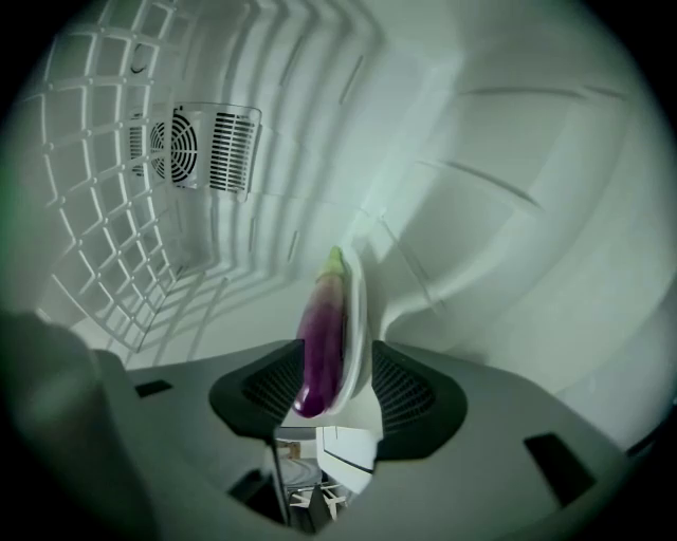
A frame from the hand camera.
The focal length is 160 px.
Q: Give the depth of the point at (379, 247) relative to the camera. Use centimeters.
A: 15 cm or so.
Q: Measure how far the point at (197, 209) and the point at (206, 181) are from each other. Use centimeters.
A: About 5 cm apart.
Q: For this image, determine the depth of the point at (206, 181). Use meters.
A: The point at (206, 181) sits about 0.15 m away.
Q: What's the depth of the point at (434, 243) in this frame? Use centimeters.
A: Somewhere near 10 cm.
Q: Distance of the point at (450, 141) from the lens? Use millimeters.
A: About 87 mm.
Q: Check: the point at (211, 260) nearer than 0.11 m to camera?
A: No
